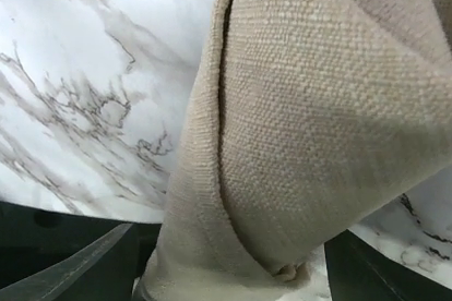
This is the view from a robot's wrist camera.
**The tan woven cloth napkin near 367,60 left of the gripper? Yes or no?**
no

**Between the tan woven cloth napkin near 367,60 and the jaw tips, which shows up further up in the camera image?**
the tan woven cloth napkin near 367,60

